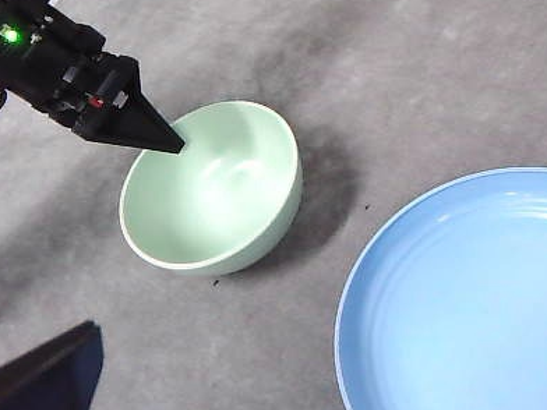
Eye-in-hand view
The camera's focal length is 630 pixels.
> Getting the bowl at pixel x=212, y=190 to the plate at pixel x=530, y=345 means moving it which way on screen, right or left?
right
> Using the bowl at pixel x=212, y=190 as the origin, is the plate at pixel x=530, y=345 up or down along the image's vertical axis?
down
